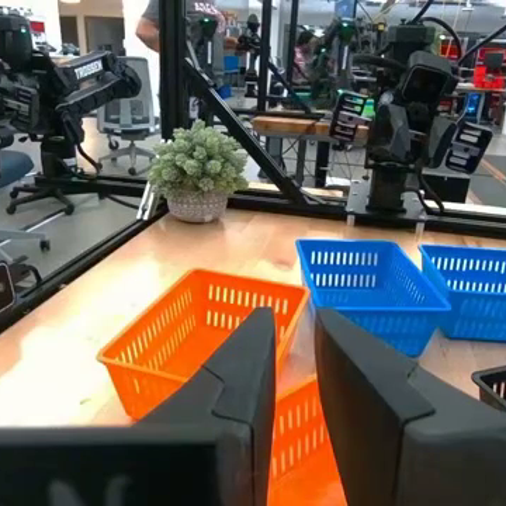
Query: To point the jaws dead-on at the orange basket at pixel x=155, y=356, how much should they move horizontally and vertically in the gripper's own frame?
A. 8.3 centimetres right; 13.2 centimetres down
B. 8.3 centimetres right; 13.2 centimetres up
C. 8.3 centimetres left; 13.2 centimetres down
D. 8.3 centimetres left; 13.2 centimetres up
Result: C. 8.3 centimetres left; 13.2 centimetres down
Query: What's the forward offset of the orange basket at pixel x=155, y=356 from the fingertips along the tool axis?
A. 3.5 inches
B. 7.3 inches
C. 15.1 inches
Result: B. 7.3 inches
